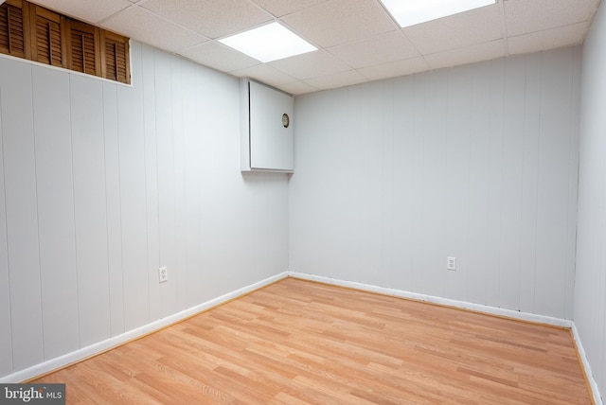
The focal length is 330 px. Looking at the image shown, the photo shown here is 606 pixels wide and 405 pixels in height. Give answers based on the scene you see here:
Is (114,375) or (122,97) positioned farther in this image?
(122,97)

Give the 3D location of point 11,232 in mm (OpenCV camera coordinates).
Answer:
(-1738, 178, 1996)

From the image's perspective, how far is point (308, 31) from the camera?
2.47m

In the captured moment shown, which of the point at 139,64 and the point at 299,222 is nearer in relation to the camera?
the point at 139,64

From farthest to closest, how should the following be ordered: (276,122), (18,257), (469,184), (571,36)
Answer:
(276,122) > (469,184) > (571,36) > (18,257)

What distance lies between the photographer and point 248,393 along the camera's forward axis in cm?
196

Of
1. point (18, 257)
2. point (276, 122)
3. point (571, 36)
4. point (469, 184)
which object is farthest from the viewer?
point (276, 122)

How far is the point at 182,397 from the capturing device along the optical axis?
6.28 feet

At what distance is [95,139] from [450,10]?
8.56 ft

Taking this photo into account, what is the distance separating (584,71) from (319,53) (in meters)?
2.05

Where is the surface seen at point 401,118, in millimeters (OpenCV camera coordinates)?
(1034, -884, 3527)

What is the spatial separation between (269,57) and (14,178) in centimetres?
209

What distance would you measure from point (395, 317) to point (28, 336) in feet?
8.97

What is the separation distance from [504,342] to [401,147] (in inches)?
78.5

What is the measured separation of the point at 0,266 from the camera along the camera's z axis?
76.8 inches

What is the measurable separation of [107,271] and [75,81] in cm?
135

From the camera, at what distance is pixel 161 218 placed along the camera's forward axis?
113 inches

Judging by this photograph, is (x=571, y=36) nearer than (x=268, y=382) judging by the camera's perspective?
No

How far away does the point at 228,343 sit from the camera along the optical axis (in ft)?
8.42

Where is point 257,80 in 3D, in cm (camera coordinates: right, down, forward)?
(-51, -134, 369)

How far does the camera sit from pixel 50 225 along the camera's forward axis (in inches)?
85.4

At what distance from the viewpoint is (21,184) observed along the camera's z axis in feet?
6.66

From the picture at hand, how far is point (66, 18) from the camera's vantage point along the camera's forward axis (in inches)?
87.0
